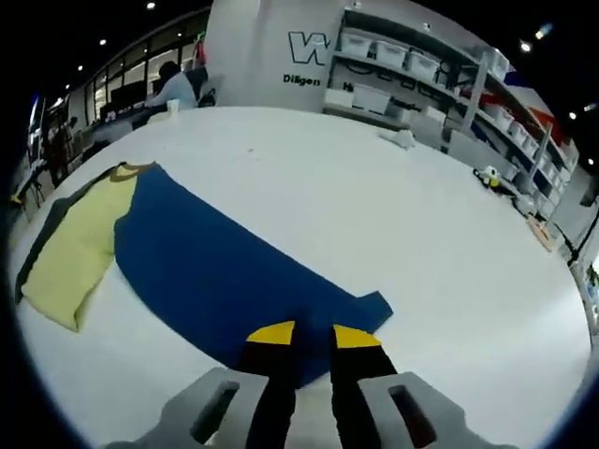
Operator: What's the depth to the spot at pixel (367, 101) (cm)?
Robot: 164
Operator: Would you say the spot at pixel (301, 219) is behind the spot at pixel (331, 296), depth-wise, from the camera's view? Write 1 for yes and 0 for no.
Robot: 1
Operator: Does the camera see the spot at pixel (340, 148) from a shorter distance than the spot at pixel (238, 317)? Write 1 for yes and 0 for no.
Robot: 0
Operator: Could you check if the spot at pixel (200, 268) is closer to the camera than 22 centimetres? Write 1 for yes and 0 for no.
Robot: 1
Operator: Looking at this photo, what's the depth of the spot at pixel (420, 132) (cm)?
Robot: 146
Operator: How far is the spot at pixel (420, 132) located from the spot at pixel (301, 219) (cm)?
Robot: 186
